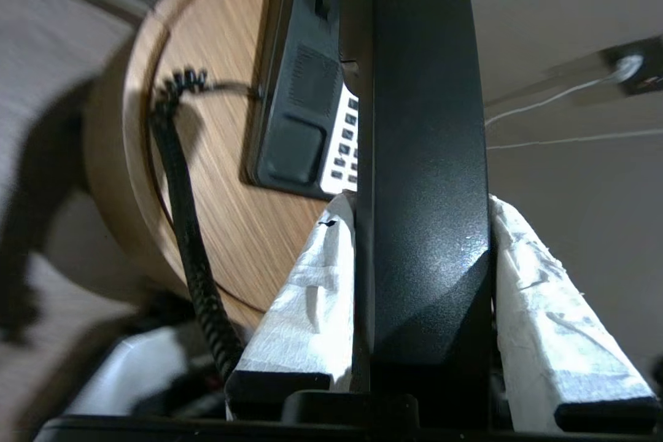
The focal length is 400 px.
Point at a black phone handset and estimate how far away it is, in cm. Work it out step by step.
Location: (425, 183)
Endpoints: (373, 214), (487, 214)
Span in the image = 487 - 373 = 114 px
Real span: about 2.9 cm
Distance = focal length * real span / span in the image = 400 * 2.9 / 114 = 10.2 cm
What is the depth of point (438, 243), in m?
0.10
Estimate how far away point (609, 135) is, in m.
0.93
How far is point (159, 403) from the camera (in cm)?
62.8
